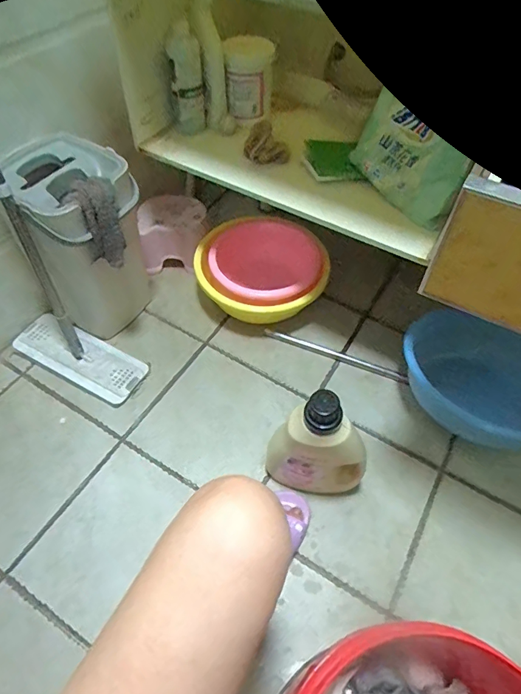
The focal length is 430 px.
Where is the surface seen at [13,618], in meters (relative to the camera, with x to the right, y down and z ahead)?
(-0.403, 0.442, 0.695)

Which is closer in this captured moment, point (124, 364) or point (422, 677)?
point (422, 677)

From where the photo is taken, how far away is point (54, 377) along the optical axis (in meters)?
0.99

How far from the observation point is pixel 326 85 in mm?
1013

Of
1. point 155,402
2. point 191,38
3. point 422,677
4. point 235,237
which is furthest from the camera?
point 235,237

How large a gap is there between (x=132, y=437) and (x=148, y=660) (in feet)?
2.15

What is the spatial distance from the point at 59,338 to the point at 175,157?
49.7cm

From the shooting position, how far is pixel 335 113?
0.95m

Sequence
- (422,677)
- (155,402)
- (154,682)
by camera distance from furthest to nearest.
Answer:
1. (155,402)
2. (422,677)
3. (154,682)

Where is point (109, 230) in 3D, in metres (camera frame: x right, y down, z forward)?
(-0.286, -0.221, 0.810)

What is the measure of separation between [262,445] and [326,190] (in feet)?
1.96

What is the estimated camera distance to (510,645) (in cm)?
71.7

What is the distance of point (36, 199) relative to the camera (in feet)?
2.57

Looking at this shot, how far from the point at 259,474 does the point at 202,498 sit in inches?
21.07

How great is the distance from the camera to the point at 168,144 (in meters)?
0.93

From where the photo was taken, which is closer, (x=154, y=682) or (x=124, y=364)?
(x=154, y=682)

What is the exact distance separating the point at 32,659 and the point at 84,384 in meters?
0.51

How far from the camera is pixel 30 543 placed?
2.582 ft

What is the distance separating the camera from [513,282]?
44.6cm

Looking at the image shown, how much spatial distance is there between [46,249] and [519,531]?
1087mm

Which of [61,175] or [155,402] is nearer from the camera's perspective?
[61,175]

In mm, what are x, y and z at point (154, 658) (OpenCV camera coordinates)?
(-73, 216, 296)

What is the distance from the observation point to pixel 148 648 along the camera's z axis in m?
0.30
